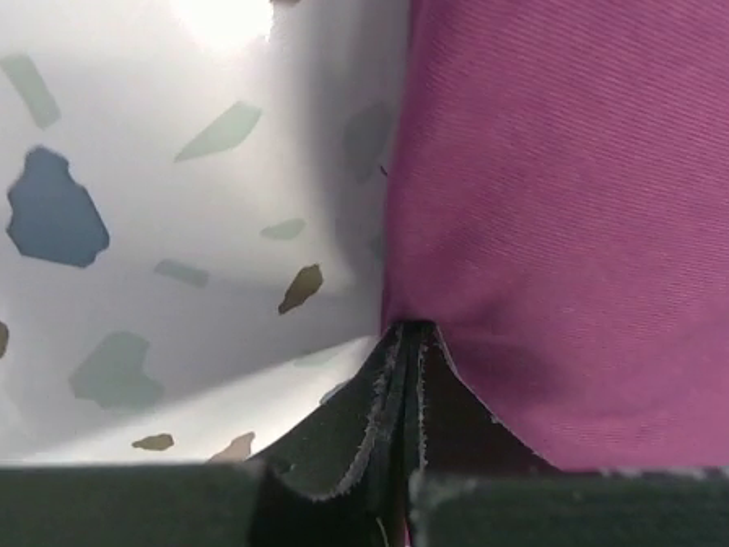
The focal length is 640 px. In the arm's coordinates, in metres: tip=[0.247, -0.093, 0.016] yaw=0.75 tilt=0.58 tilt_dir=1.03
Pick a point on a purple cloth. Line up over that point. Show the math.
Purple cloth: at (676, 168)
Spot straight below the gripper: (398, 307)
Offset right in the picture: about 0.048 m
Offset up in the picture: about 0.041 m
Picture right, in the arm's axes = (cos(yaw), sin(yaw)) = (cos(0.75), sin(0.75)) = (0.732, 0.682)
Picture up, in the arm's axes = (-sin(yaw), cos(yaw)) = (-0.682, 0.732)
Move = offset right * picture right + offset up * picture up = 0.048 * (0.732, 0.682) + 0.041 * (-0.682, 0.732) = (0.007, 0.063) m
Target = tip + move = (0.247, -0.093) + (0.007, 0.063) = (0.254, -0.030) m
Distance to move = sqrt(0.007^2 + 0.063^2) = 0.063 m
Lined up before the move (within 0.02 m)? 0.063 >= 0.02, so no
